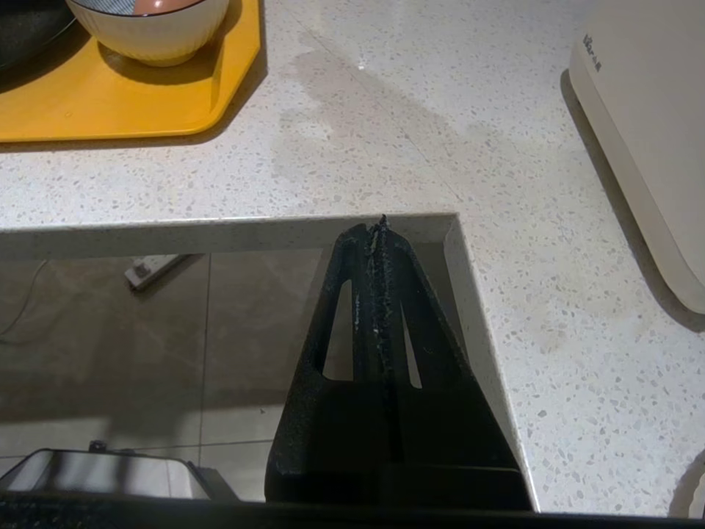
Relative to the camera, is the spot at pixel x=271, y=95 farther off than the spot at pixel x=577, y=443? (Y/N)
Y

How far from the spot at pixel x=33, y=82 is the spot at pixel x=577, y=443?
16.8 inches

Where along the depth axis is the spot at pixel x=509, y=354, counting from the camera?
10.5 inches

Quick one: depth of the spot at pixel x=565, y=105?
14.3 inches

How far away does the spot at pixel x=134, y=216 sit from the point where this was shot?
11.3 inches

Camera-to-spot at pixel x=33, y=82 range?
13.0 inches

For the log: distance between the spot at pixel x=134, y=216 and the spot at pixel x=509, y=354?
9.4 inches

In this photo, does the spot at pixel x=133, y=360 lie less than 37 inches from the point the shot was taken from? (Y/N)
N

